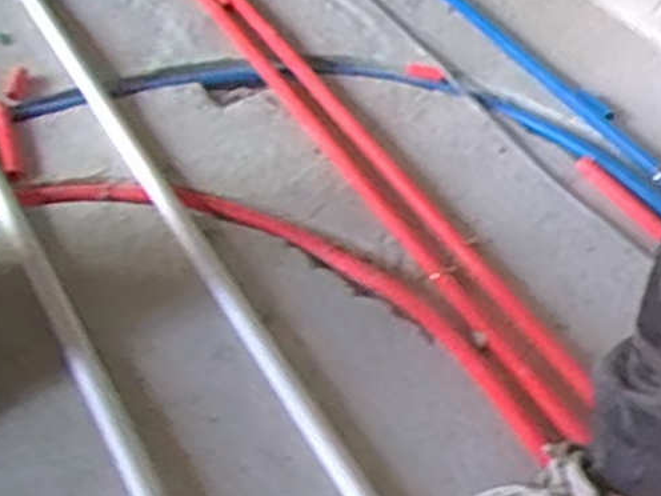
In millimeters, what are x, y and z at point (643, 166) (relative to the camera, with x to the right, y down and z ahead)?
(403, -106, 1200)

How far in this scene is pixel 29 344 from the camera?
100.2cm

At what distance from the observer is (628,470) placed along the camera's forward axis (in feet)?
2.270

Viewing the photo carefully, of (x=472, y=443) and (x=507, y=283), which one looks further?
(x=507, y=283)

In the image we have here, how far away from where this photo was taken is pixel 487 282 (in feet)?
3.523

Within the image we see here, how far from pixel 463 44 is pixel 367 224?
419 millimetres

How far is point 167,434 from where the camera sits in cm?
91.5

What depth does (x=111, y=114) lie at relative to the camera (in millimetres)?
1274

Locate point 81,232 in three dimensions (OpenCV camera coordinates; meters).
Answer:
(-0.300, -0.019, 1.130)

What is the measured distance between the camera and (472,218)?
1.150m

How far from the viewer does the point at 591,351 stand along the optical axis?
1.015 metres

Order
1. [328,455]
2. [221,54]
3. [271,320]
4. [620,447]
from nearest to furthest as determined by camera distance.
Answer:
1. [620,447]
2. [328,455]
3. [271,320]
4. [221,54]

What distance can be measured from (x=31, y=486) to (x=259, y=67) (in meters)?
0.716

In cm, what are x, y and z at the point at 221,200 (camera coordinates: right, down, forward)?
(-13.6, -5.9, 117.5)

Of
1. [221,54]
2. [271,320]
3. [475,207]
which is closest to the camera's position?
[271,320]

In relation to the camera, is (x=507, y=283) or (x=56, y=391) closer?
(x=56, y=391)

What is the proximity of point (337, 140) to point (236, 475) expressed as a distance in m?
0.517

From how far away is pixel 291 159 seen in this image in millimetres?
1216

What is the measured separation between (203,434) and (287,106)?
0.534m

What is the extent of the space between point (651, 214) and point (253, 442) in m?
0.562

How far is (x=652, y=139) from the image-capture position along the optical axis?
49.69 inches

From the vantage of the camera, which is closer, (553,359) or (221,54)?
(553,359)

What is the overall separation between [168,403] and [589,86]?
2.554ft
